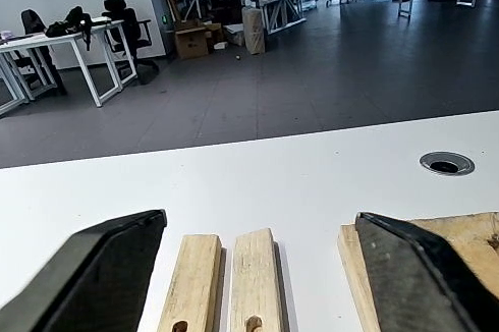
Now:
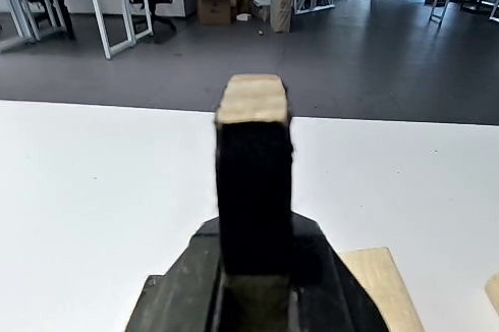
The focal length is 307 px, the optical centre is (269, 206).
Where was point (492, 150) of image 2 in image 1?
[382, 143]
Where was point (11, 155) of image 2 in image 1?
[15, 208]
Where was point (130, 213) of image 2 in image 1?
hidden
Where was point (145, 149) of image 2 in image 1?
[113, 187]
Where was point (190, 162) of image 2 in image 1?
[147, 192]
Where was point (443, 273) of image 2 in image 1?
[313, 240]
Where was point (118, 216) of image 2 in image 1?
hidden
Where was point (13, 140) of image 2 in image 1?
[15, 197]
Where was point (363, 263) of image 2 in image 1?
[248, 241]
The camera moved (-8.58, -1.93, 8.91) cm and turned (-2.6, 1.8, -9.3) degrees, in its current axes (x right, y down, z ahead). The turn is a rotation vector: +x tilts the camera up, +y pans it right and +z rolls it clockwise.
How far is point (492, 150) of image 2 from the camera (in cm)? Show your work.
In image 1: (382, 143)
Lens distortion: small
Without the rotation = (382, 143) rotated by (2.6, -1.8, 9.3) degrees = (382, 148)
Shift in x = 382 - 492 = -110 px
Pixels from centre = 382 - 269 = 113 px
Depth = (focal length * move right - pixels from centre * move ahead) / shift = (307 * (-8.58) - 113 * 8.91) / (-110) = (-2634.06 - 1006.83) / (-110) = -3640.89 / (-110) = 33.1 cm
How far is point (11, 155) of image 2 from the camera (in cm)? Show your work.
In image 1: (15, 208)
Lens distortion: small
Without the rotation = (15, 208) rotated by (2.6, -1.8, 9.3) degrees = (2, 151)
Shift in x = 2 - 11 = -9 px, too small to triangulate
Depth by eye: about 29.9 cm
